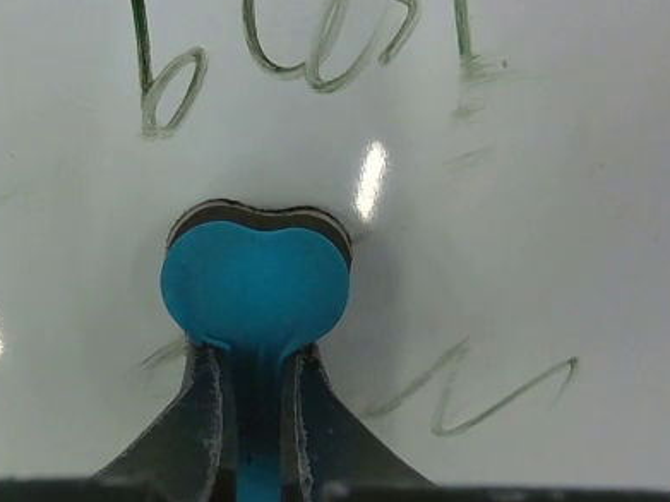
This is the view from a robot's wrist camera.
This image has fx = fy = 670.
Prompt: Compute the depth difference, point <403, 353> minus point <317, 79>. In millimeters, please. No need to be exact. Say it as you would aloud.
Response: thirty-three millimetres

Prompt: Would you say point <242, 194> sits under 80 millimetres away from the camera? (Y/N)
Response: N

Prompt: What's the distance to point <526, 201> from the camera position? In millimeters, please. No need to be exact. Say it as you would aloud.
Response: one hundred fifty-six millimetres

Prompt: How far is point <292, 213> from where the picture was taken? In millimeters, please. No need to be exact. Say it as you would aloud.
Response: one hundred thirty-seven millimetres

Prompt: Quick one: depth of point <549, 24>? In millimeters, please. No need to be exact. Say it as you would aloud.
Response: one hundred forty-two millimetres

